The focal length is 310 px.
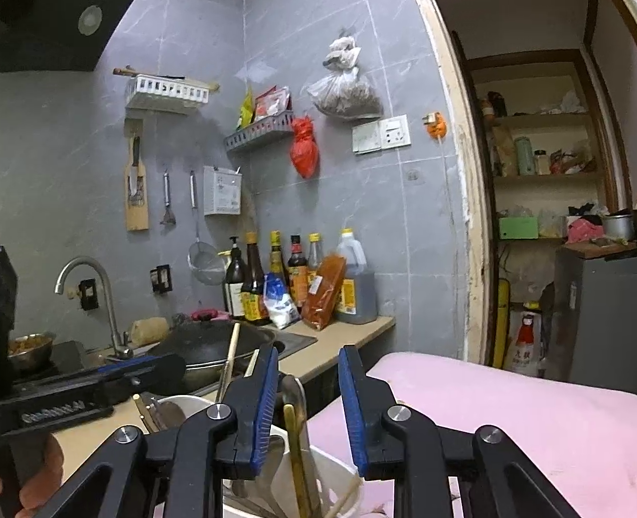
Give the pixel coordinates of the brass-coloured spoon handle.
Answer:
(297, 461)

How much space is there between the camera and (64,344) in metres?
0.531

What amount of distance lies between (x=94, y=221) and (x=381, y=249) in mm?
795

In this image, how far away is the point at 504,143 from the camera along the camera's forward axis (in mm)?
1589

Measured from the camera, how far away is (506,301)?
4.805 feet

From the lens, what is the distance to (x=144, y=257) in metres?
0.787

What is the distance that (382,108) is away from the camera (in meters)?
0.770

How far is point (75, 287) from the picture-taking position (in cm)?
61.9

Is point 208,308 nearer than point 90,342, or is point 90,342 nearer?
point 90,342

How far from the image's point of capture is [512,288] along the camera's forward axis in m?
1.638

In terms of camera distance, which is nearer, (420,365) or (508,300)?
(420,365)

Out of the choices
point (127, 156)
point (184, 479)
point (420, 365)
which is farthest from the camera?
point (127, 156)

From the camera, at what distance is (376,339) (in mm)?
869

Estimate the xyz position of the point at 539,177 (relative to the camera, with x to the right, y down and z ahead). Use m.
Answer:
(1.344, -0.508, 1.472)

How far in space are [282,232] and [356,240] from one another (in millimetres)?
285

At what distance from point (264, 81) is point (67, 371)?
110.4 cm

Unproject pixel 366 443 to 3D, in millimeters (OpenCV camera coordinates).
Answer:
(13, 47, 69)

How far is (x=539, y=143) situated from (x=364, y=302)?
168.5 centimetres
